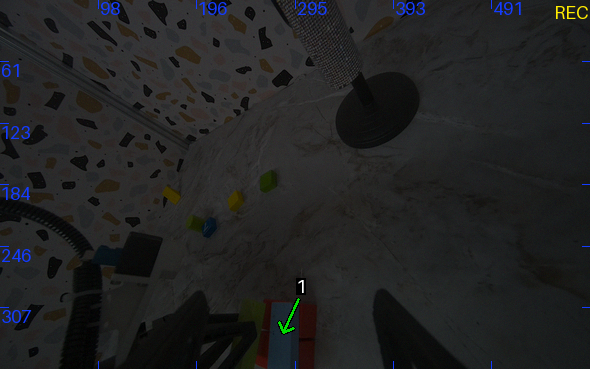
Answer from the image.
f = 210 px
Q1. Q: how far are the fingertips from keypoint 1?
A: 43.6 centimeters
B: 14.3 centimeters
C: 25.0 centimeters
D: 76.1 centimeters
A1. B

